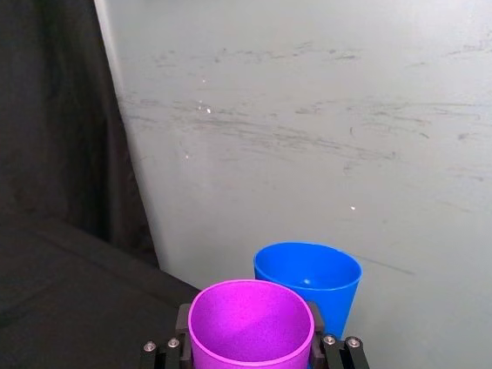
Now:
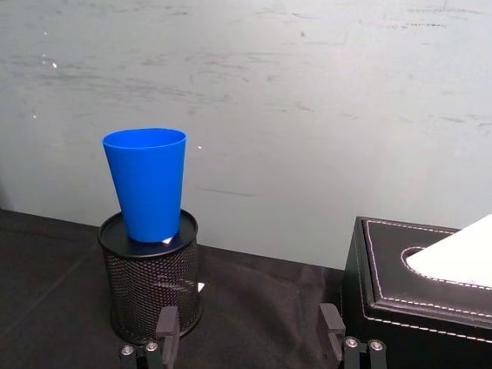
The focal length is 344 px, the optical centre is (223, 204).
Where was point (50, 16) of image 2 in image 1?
[209, 64]
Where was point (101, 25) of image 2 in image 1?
[256, 72]
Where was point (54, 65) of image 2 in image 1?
[208, 111]
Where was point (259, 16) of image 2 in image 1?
[456, 56]
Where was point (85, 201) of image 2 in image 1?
[224, 242]
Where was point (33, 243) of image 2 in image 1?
[162, 312]
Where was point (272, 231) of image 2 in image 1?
[440, 322]
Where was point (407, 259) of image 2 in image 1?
out of view
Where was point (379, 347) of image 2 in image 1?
on the gripper
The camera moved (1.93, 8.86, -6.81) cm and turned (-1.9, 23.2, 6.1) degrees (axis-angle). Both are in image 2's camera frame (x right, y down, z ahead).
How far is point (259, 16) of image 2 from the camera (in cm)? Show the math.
Match in image 1: (456, 56)
Lens distortion: small
With the camera's turn undone = (456, 56) rotated by (1.9, -23.2, -6.1) degrees = (277, 52)
Parallax in y = 52 - 16 = 36 px
Pixels from centre = 52 - 204 = -152 px
Depth = (focal length * move down - pixels from centre * move ahead) / parallax = (344 * 8.86 - (-152) * (-6.81)) / 36 = (3047.84 - 1035.12) / 36 = 2012.72 / 36 = 55.9 cm
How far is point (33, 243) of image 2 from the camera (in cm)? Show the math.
Match in image 1: (162, 312)
Lens distortion: small
With the camera's turn undone = (162, 312) rotated by (1.9, -23.2, -6.1) degrees = (14, 331)
Parallax in y = 331 - 243 = 88 px
Pixels from centre = 331 - 204 = 127 px
Depth = (focal length * move down - pixels from centre * move ahead) / parallax = (344 * 8.86 - 127 * (-6.81)) / 88 = (3047.84 - (-864.87)) / 88 = 3912.71 / 88 = 44.5 cm
